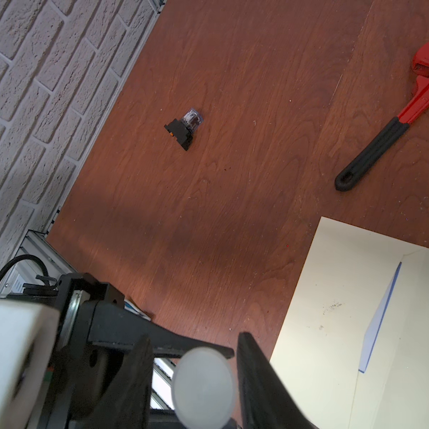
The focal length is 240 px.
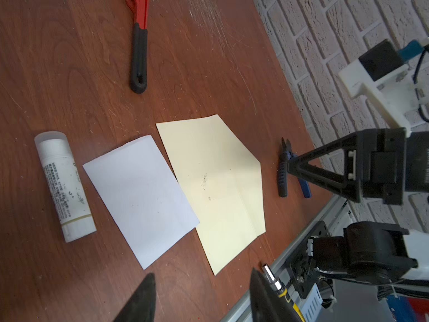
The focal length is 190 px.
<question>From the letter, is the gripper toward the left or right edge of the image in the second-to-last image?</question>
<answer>left</answer>
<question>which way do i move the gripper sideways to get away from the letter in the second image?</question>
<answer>right</answer>
